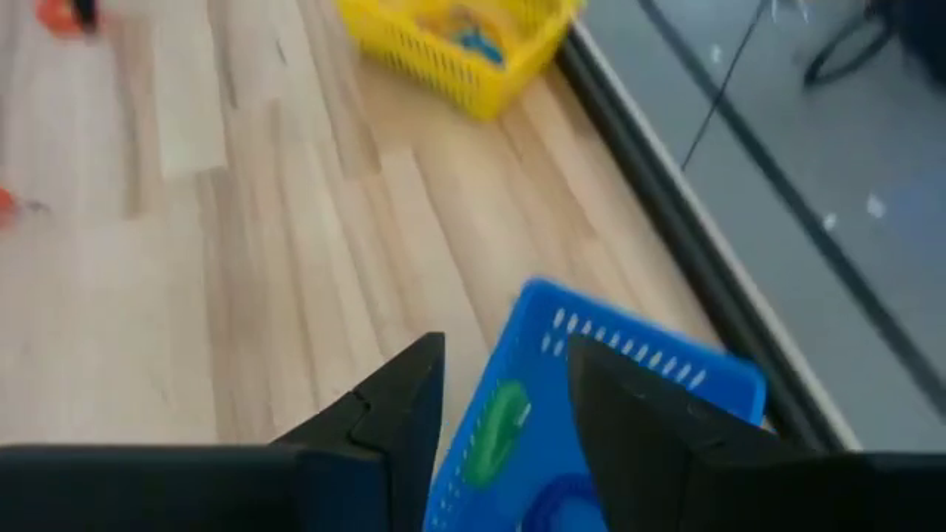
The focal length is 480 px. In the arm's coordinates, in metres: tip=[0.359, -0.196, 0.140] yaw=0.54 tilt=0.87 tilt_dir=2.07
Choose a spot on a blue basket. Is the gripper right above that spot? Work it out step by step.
Blue basket: at (553, 312)
Going straight down, the gripper lands at: (482, 432)
Error right in the picture: about 0.035 m
Error up in the picture: about 0.057 m
Picture right, in the arm's axes = (cos(yaw), sin(yaw)) = (cos(0.54), sin(0.54)) = (0.858, 0.514)
Picture up, in the arm's axes = (-sin(yaw), cos(yaw)) = (-0.514, 0.858)
Move = error right * picture right + error up * picture up = 0.035 * (0.858, 0.514) + 0.057 * (-0.514, 0.858) = (0.001, 0.067) m
New position = tip + move = (0.359, -0.196) + (0.001, 0.067) = (0.360, -0.129) m
Distance to move = sqrt(0.001^2 + 0.067^2) = 0.067 m
Lined up (within 0.02 m)? 0.067 >= 0.02, so no
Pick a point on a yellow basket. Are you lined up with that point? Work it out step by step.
Yellow basket: at (481, 83)
Going straight down, the gripper lands at: (482, 432)
Error right in the picture: about 0.001 m
Error up in the picture: about 0.216 m
Picture right, in the arm's axes = (cos(yaw), sin(yaw)) = (cos(0.54), sin(0.54)) = (0.858, 0.514)
Picture up, in the arm's axes = (-sin(yaw), cos(yaw)) = (-0.514, 0.858)
Move = error right * picture right + error up * picture up = 0.001 * (0.858, 0.514) + 0.216 * (-0.514, 0.858) = (-0.110, 0.186) m
New position = tip + move = (0.359, -0.196) + (-0.110, 0.186) = (0.249, -0.010) m
Distance to move = sqrt((-0.110)^2 + 0.186^2) = 0.216 m
Lined up (within 0.02 m)? 0.216 >= 0.02, so no
